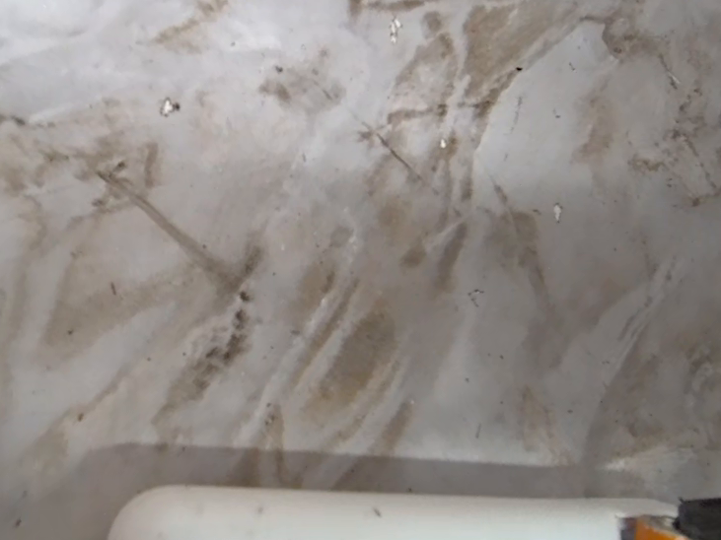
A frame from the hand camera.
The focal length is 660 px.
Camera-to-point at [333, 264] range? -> 142 mm
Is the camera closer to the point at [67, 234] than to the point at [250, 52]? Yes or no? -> yes
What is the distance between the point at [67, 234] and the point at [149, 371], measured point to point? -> 27 mm
